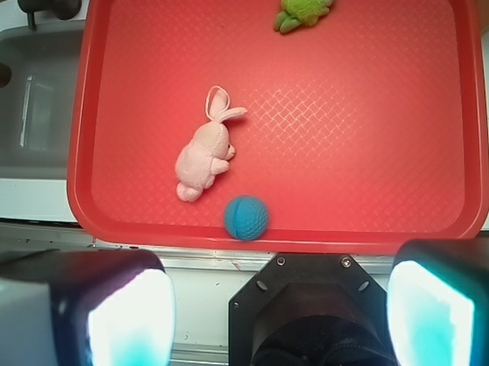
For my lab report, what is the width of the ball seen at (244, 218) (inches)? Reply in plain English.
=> A grasp on the ball seen at (244, 218) requires a jaw opening of about 1.7 in.
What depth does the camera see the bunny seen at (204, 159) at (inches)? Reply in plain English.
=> Measured from the camera, the bunny seen at (204, 159) is 11.1 in away.
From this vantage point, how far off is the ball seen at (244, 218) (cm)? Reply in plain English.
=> The ball seen at (244, 218) lies at roughly 27.4 cm from the camera.
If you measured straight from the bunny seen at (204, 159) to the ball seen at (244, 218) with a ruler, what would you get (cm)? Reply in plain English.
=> Taking depth into account, the bunny seen at (204, 159) and the ball seen at (244, 218) are 6.8 cm apart.
